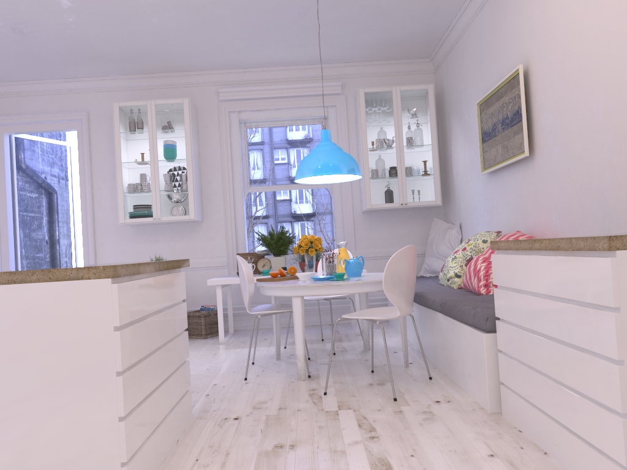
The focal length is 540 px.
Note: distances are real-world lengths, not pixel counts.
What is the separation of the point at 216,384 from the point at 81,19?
10.9ft

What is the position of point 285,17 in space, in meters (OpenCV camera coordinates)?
(-0.25, -1.94, 4.85)

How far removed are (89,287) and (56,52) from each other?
435 centimetres

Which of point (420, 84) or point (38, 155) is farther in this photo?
point (38, 155)

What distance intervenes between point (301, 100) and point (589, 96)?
3.70m

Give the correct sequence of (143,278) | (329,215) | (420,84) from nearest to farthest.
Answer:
(143,278)
(420,84)
(329,215)

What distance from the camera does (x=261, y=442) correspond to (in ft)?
8.04

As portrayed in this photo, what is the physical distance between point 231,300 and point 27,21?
3191mm

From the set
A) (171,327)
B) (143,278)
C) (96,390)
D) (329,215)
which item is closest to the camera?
(96,390)

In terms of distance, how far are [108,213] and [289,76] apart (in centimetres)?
259

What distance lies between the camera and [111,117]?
6.17 metres

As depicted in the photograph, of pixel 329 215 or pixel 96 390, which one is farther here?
pixel 329 215

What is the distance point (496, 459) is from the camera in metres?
2.10

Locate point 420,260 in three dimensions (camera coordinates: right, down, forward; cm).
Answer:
(121, 29, 617)

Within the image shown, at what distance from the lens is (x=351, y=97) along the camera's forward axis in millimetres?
6207

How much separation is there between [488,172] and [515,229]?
23.2 inches

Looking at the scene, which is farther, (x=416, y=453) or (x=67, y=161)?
(x=67, y=161)

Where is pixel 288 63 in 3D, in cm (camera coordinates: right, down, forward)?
(-28, -191, 606)

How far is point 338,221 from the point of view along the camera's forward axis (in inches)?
244

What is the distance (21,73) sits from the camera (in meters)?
5.86

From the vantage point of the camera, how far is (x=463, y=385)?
10.2ft

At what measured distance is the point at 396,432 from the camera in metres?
2.46

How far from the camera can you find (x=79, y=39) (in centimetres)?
505
